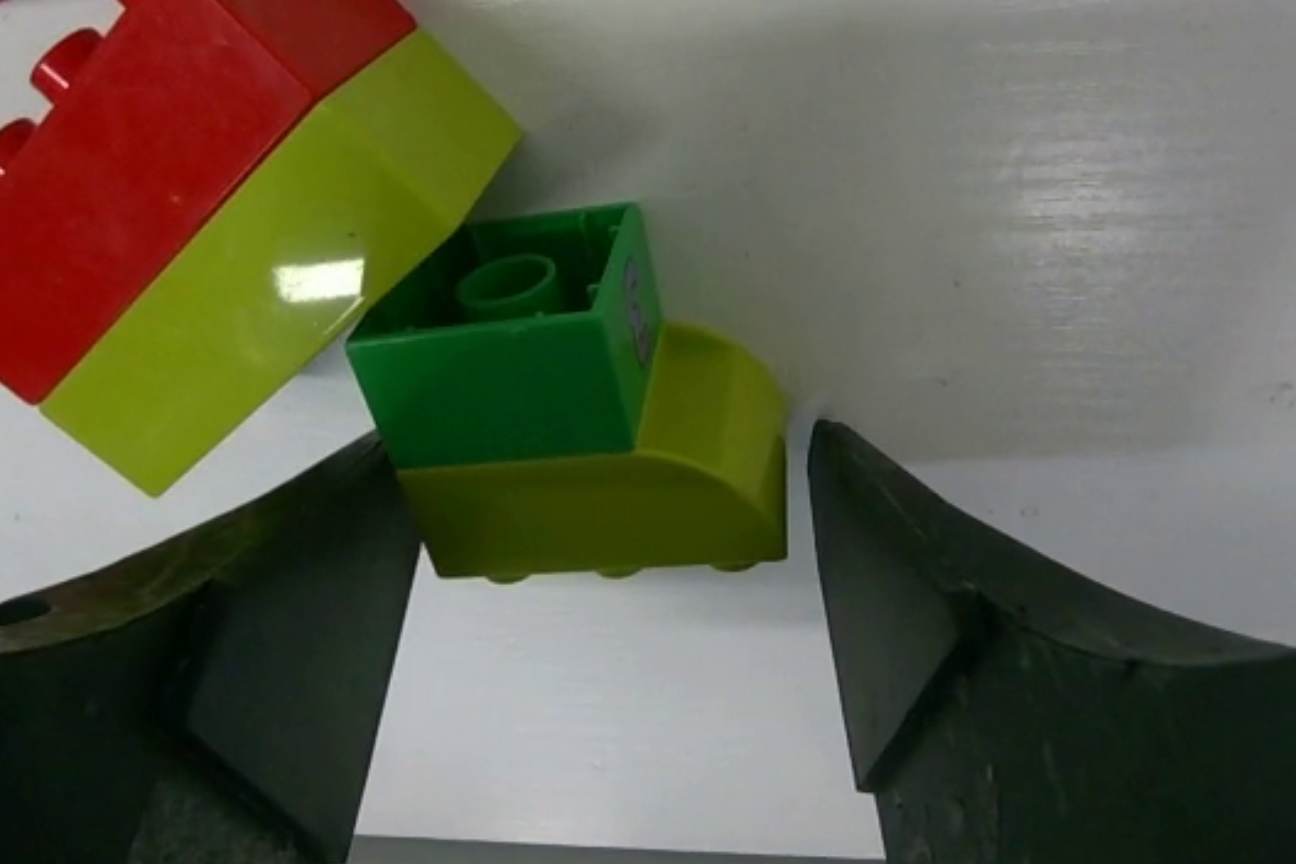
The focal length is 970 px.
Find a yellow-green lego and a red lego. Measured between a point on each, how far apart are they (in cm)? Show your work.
Yellow-green lego: at (389, 165), depth ≈ 10.0 cm
Red lego: at (251, 18), depth ≈ 9.6 cm
Difference across the image ≈ 1.9 cm
Depth difference = 10.0 - 9.6 = 0.4 cm
Total distance = sqrt(difference across the image^2 + depth difference^2) = sqrt(1.9^2 + 0.4^2) = 1.9 cm
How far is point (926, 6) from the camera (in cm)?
11.4
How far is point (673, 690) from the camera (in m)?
0.18
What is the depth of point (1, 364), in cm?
11.9
